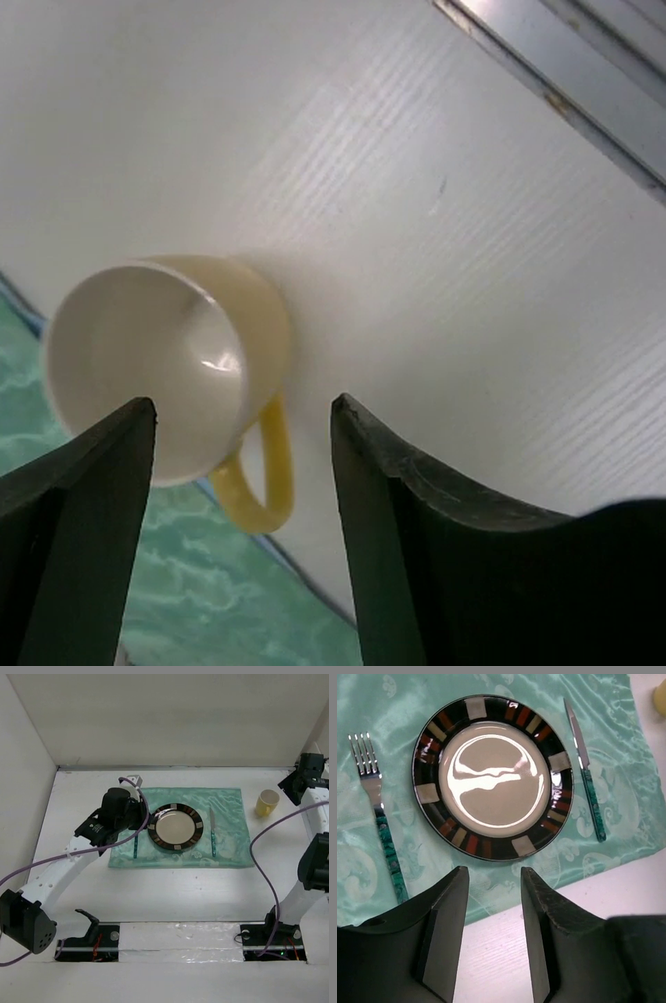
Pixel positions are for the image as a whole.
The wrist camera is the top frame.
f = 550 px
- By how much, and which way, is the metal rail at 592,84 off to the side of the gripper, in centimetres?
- Best guess: 14.4 cm to the right.
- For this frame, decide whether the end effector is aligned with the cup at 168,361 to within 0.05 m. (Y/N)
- N
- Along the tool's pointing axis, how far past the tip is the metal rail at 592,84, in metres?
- Roughly 0.144 m ahead of the tips.
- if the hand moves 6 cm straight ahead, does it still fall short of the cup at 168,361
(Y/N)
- Y
